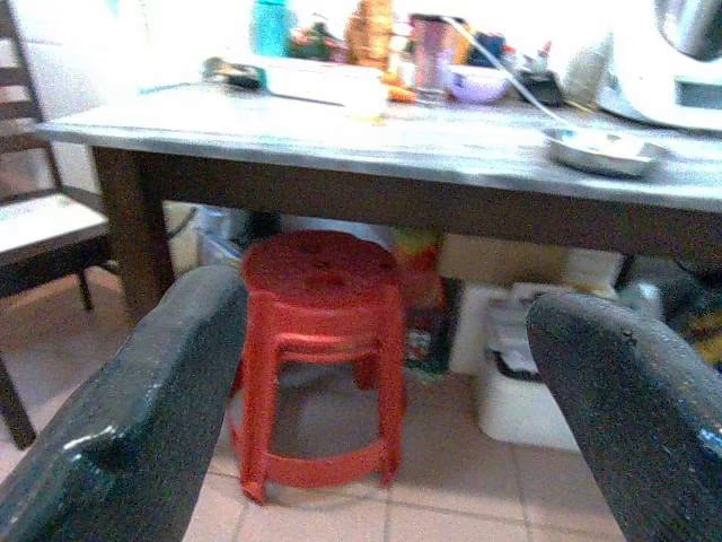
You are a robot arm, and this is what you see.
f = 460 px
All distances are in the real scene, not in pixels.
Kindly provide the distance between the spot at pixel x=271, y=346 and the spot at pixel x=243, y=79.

20.7 inches

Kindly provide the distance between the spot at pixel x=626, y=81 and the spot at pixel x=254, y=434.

37.8 inches

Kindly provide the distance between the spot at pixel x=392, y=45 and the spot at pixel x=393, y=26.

1.6 inches

